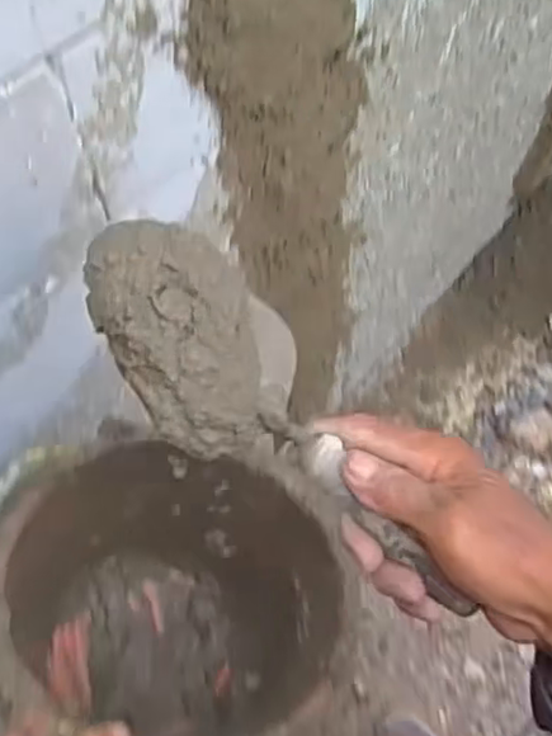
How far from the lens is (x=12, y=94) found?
0.52 metres

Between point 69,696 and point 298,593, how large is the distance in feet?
0.76

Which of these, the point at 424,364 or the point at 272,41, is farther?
the point at 424,364

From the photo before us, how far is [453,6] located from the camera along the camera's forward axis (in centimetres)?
93.4

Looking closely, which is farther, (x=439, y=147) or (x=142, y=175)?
(x=439, y=147)

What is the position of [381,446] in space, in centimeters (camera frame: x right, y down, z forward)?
(5.9, 4.2, 43.5)

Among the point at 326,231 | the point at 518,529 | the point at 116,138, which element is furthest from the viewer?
the point at 326,231

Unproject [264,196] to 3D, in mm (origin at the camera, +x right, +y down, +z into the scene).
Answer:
(-13, -196, 863)

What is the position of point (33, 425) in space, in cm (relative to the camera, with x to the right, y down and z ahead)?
(-24.2, 5.4, 81.5)

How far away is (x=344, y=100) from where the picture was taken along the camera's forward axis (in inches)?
33.47

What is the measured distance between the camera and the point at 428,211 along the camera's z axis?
1356mm

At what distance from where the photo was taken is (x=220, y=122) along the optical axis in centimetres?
71.8

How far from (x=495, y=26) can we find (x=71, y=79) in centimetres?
76.5

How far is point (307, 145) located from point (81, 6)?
1.236ft

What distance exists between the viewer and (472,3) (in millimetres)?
971

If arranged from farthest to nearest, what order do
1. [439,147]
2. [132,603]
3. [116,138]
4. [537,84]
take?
[537,84]
[439,147]
[132,603]
[116,138]

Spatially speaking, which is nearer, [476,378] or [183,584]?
[183,584]

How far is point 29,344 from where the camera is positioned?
722 mm

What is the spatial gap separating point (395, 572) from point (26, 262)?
0.40 metres

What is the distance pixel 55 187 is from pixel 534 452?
52.04 inches

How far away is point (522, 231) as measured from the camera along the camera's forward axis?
1.85 metres

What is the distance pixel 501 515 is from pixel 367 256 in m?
0.90

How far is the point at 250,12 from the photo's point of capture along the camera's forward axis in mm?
629
